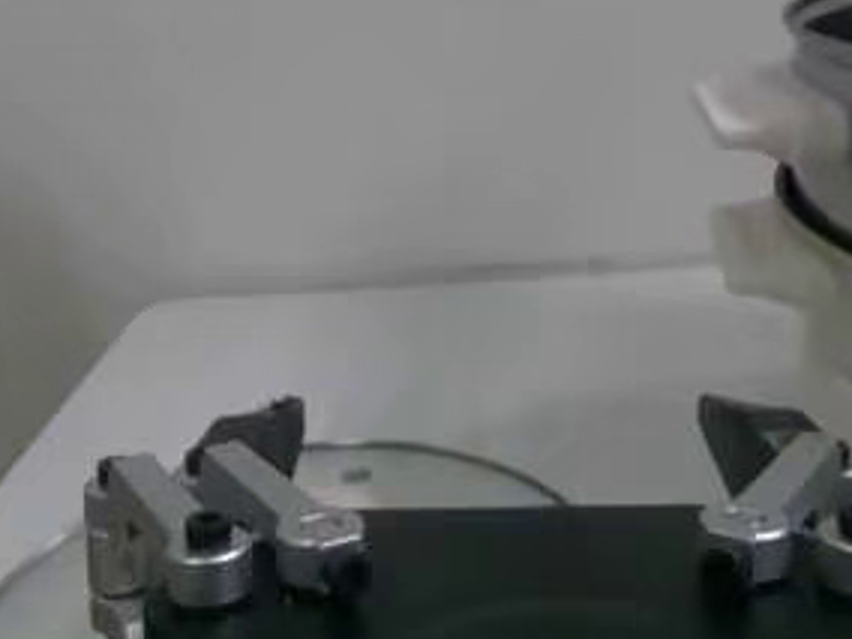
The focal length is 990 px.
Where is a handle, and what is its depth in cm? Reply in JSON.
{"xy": [766, 115], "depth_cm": 35.0}
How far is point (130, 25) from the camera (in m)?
0.69
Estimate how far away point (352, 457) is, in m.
0.50
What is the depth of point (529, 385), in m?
0.57
